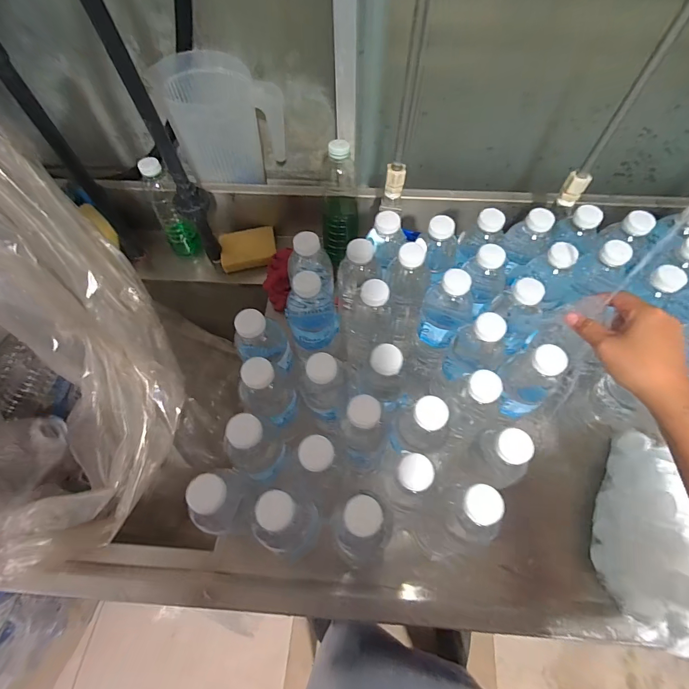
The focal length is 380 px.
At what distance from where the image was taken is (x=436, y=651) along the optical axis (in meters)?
1.09

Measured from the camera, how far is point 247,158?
65.9cm

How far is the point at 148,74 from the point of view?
63.2cm

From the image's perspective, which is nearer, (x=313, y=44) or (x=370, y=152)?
(x=313, y=44)

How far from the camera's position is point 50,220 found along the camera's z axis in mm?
373

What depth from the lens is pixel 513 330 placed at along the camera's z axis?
0.47m

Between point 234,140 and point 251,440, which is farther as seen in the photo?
point 234,140

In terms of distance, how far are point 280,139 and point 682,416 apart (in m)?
0.65

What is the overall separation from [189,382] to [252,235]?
313 mm

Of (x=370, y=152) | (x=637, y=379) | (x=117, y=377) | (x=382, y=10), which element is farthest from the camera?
(x=370, y=152)

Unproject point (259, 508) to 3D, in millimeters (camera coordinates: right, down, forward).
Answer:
(-71, 137, 315)

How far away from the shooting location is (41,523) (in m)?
0.46

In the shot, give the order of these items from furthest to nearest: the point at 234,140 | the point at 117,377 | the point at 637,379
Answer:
the point at 234,140 → the point at 117,377 → the point at 637,379

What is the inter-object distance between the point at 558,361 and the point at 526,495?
11.17 inches

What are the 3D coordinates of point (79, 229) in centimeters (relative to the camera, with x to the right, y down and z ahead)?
(-28.2, -12.2, 39.9)

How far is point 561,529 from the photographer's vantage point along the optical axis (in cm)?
52.8

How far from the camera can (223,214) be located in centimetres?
71.9

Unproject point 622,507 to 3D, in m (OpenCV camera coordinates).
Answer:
(0.326, 0.191, 0.441)

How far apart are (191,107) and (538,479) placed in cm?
73.1

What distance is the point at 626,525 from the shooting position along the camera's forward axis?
0.43m

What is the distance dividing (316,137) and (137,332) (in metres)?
0.48

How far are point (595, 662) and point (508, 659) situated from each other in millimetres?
255
